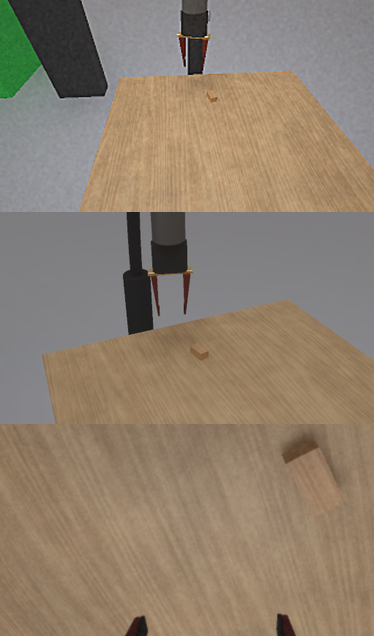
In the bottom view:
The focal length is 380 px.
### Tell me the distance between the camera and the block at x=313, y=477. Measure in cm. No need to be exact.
22 cm

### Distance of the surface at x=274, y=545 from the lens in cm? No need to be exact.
27 cm

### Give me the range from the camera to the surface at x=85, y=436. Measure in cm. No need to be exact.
24 cm

